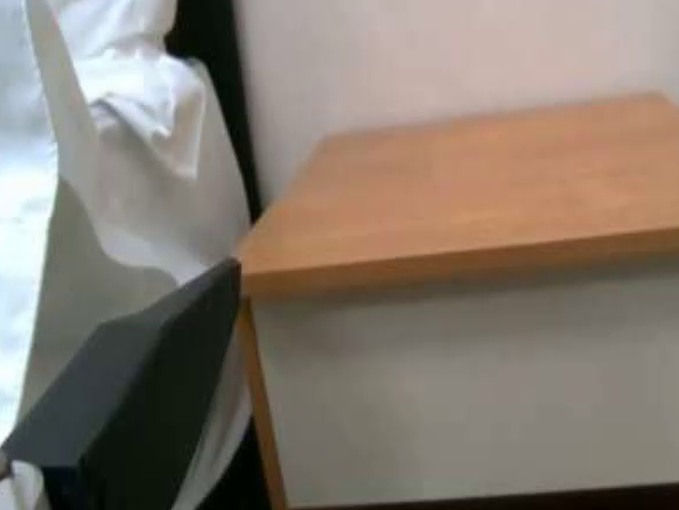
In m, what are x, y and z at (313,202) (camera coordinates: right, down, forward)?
(-0.021, -0.034, 0.492)

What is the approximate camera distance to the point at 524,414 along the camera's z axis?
39.2 cm

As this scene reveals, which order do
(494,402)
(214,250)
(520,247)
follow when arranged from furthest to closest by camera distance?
(214,250)
(494,402)
(520,247)

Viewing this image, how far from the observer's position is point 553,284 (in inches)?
14.14

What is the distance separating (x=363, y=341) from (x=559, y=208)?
15.2 centimetres

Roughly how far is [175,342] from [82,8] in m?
0.468

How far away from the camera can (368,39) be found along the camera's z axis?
0.670 meters

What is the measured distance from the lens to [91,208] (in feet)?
0.705

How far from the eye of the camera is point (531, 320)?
370mm

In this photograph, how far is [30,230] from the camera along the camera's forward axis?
14.7 centimetres

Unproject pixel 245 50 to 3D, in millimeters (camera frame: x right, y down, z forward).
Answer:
(-110, -184, 705)

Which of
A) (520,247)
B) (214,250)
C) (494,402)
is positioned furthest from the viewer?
(214,250)

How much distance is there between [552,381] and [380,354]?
121 millimetres

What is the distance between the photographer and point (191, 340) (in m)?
0.110

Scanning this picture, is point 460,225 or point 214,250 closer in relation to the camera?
point 460,225

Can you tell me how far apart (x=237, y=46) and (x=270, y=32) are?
40 mm

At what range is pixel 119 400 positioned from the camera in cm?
8.8

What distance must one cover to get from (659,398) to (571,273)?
10.0cm

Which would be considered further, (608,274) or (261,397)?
(261,397)

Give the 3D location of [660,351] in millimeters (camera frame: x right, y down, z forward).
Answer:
(218, 49, 358)

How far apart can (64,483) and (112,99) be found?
1.361 ft

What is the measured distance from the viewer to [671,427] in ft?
1.224

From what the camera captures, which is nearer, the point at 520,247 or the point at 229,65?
the point at 520,247
